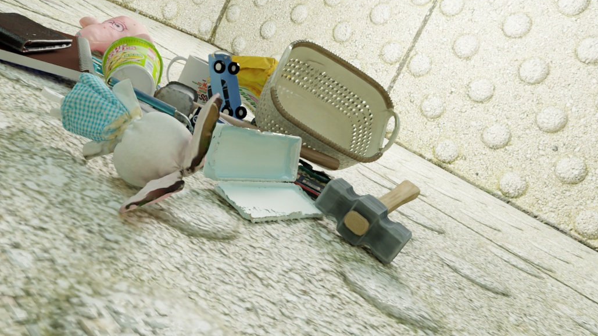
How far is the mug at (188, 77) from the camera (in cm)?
108.1
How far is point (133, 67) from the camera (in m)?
0.77
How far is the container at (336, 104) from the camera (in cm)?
96.9
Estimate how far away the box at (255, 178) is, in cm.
66.7
